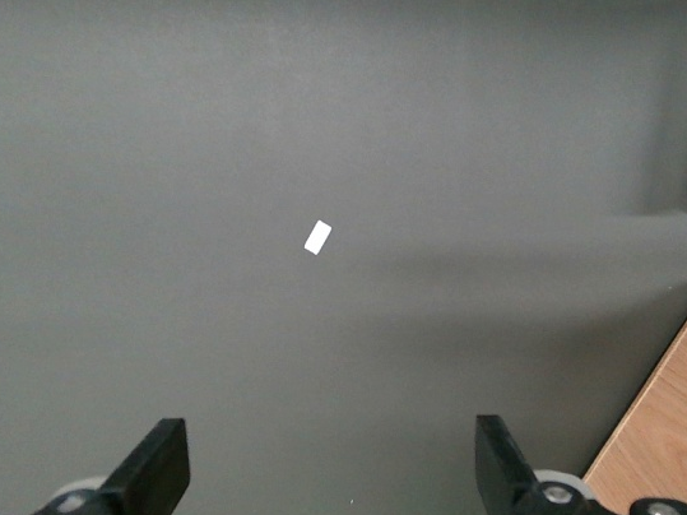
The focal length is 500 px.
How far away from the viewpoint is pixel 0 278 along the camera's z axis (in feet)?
1.929

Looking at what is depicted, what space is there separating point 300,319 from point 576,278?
1.071 ft

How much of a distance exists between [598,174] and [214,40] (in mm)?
430

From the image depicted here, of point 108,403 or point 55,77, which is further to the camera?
point 108,403

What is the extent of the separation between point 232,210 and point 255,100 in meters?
0.123

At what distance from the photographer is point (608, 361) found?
0.590 meters

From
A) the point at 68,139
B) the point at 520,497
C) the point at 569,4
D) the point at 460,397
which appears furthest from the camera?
the point at 460,397

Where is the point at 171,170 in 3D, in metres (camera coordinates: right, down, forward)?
(-0.188, -0.095, 0.549)

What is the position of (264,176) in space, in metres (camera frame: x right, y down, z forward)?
(-0.086, -0.089, 0.547)

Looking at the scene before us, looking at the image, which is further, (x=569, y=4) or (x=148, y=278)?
(x=148, y=278)

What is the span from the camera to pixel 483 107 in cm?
51.7

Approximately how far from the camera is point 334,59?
0.511m

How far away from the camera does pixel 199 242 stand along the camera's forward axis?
0.570 metres

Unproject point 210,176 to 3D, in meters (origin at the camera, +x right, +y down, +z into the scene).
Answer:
(-0.145, -0.089, 0.549)

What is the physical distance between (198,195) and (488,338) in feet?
1.234

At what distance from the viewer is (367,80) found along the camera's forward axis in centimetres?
51.6

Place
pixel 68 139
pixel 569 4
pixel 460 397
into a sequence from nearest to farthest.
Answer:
pixel 569 4, pixel 68 139, pixel 460 397

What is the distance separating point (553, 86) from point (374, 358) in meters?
0.365

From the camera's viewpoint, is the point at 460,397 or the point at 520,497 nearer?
the point at 520,497

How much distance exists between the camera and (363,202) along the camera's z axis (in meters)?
0.549

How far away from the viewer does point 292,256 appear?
56.9cm

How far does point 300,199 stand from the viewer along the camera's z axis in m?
0.553

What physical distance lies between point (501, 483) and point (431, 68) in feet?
1.554
